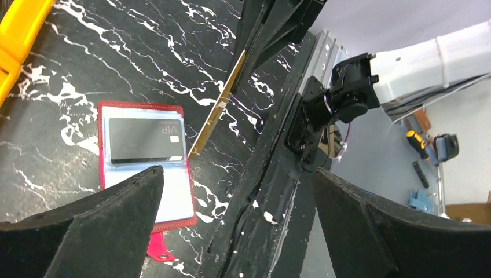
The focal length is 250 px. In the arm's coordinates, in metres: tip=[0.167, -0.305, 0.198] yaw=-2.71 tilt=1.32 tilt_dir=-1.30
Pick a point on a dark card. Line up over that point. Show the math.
Dark card: at (145, 139)
Spot straight below the gripper: (154, 207)
Offset right in the picture: about -0.024 m
Offset up in the picture: about 0.076 m
Picture right, in the arm's axes = (cos(yaw), sin(yaw)) = (cos(-2.71), sin(-2.71)) = (-0.908, -0.418)
Picture up, in the arm's axes = (-sin(yaw), cos(yaw)) = (0.418, -0.908)
Move = offset right * picture right + offset up * picture up = -0.024 * (-0.908, -0.418) + 0.076 * (0.418, -0.908) = (0.054, -0.059) m
Goal = tip + move = (0.167, -0.305) + (0.054, -0.059) = (0.221, -0.364) m
Distance to move = sqrt(0.054^2 + (-0.059)^2) = 0.080 m
Lined up already (within 0.02 m)? 0.080 >= 0.02, so no
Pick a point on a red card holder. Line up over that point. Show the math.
Red card holder: at (157, 252)
Spot straight below the gripper: (154, 207)
Offset right in the picture: about 0.011 m
Offset up in the picture: about -0.049 m
Picture right, in the arm's axes = (cos(yaw), sin(yaw)) = (cos(-2.71), sin(-2.71)) = (-0.908, -0.418)
Picture up, in the arm's axes = (-sin(yaw), cos(yaw)) = (0.418, -0.908)
Move = offset right * picture right + offset up * picture up = 0.011 * (-0.908, -0.418) + (-0.049) * (0.418, -0.908) = (-0.030, 0.040) m
Goal = tip + move = (0.167, -0.305) + (-0.030, 0.040) = (0.137, -0.265) m
Distance to move = sqrt((-0.030)^2 + 0.040^2) = 0.050 m
Lined up already (within 0.02 m)? 0.050 >= 0.02, so no
